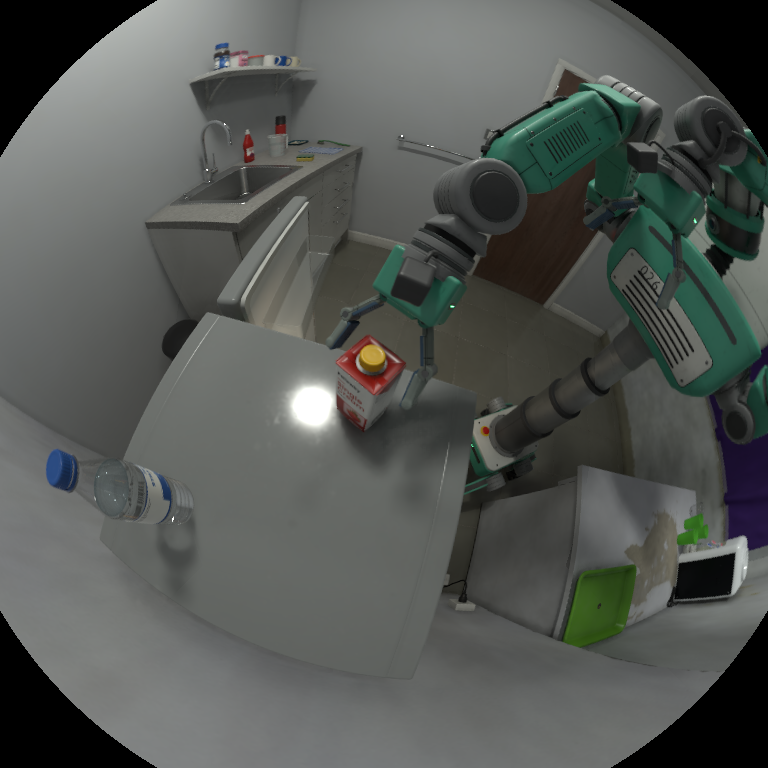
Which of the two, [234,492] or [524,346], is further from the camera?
[524,346]

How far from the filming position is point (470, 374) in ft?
5.54

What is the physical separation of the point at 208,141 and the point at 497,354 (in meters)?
2.30

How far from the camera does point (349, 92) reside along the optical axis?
3.435ft

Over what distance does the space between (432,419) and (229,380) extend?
0.32 metres

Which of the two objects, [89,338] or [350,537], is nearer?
[350,537]

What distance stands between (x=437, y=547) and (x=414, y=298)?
1.005 feet

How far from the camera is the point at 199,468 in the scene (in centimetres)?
30.0

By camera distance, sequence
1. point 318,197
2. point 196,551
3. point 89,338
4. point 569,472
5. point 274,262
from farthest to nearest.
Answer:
point 569,472 → point 318,197 → point 89,338 → point 274,262 → point 196,551

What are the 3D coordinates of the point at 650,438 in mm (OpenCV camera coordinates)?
(2065, 422, 1318)

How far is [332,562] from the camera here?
27.8cm

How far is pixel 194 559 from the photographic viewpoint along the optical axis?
0.785 feet

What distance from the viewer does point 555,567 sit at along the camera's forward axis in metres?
0.60

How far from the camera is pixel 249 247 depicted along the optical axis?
909 millimetres

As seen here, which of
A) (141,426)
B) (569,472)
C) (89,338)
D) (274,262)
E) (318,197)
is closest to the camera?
(141,426)

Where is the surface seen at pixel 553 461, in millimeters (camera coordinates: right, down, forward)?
(1116, 510, 1477)

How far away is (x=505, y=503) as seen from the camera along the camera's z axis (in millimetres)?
1071

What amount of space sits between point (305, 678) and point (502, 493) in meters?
1.39

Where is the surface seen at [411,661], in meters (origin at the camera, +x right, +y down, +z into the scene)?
(0.036, 0.366, 0.217)

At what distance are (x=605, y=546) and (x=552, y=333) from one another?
1.98m

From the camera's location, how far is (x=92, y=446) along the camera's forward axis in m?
0.73

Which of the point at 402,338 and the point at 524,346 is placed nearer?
the point at 402,338

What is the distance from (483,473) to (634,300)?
870 mm
